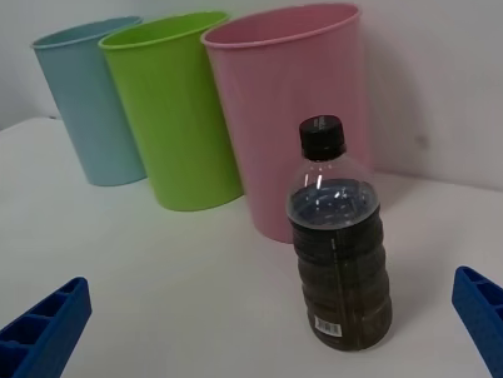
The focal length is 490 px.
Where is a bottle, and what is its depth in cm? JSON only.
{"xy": [339, 238], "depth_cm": 33.7}
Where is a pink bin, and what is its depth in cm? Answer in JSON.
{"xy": [288, 108], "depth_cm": 44.7}
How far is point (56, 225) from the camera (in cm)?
65.5
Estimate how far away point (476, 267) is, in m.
0.439
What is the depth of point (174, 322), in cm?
44.9
